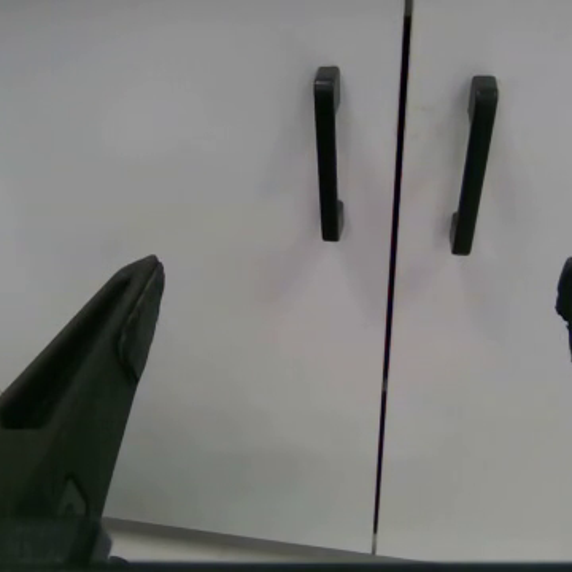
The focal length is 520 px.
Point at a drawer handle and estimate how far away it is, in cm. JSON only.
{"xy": [483, 97], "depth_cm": 23.3}
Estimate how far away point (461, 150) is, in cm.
26.8
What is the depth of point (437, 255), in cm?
31.0
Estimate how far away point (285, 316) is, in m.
0.36
